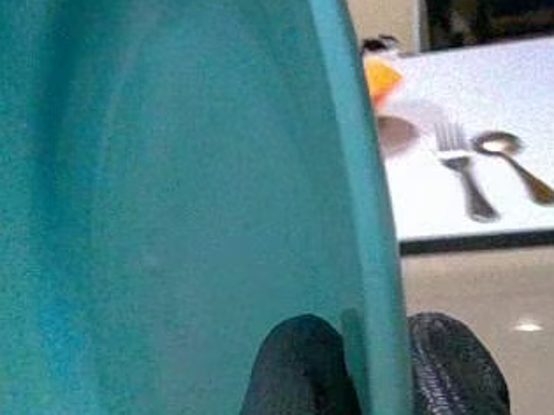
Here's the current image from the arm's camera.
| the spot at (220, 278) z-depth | 14 cm |
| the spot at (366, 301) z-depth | 6 cm |
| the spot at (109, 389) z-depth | 19 cm |
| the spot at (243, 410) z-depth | 7 cm |
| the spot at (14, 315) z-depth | 21 cm |
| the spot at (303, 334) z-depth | 8 cm |
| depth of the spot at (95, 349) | 20 cm |
